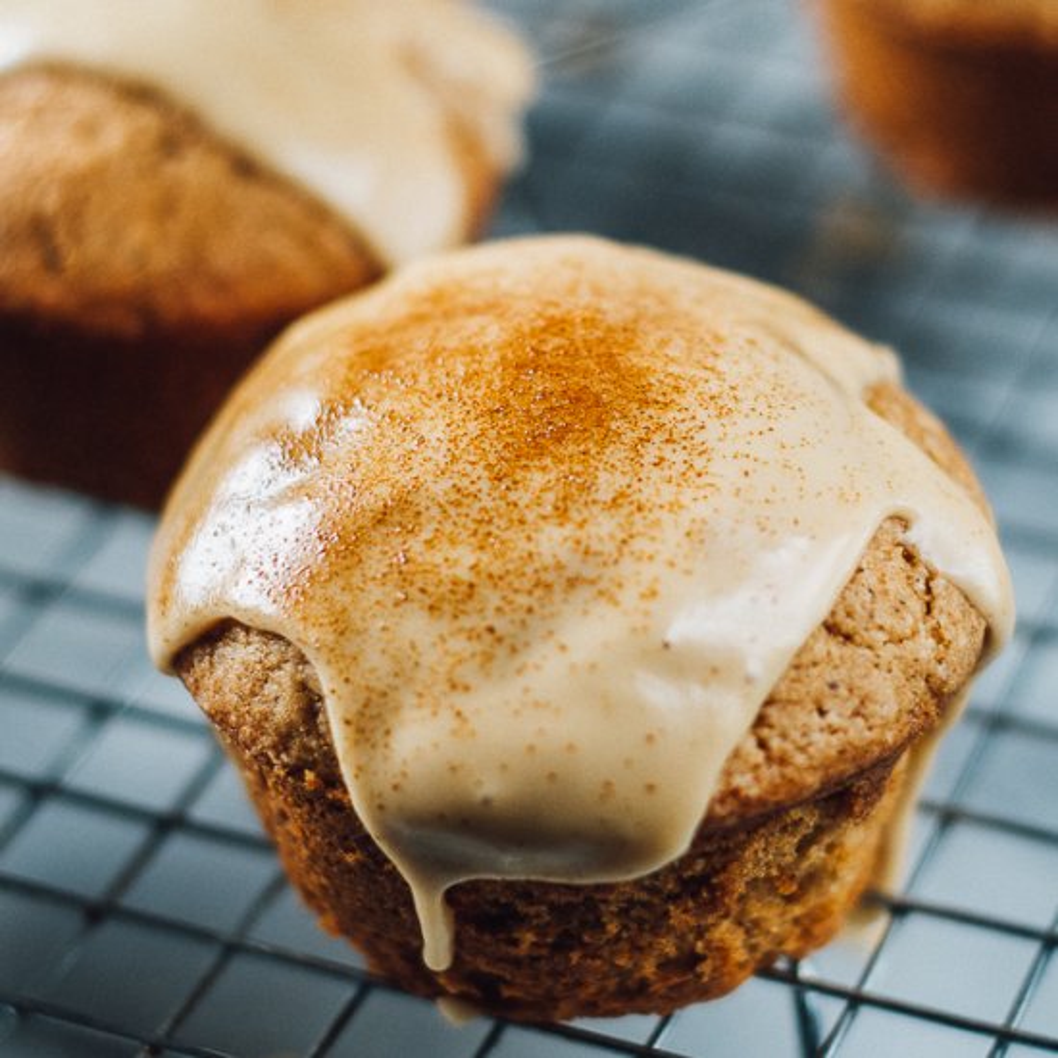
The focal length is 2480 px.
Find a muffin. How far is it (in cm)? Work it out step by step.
Position in the image: (576, 618)
Endpoints: (154, 572), (974, 670)
Size in pixels = sqrt((974 - 154)^2 + (670 - 572)^2) = 826 px
Actual size: about 7.2 cm
Depth = focal length * actual size / size in pixels = 2480 * 7.2 / 826 = 21.6 cm
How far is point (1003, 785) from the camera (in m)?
0.273
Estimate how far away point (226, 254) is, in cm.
28.3
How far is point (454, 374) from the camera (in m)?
0.225
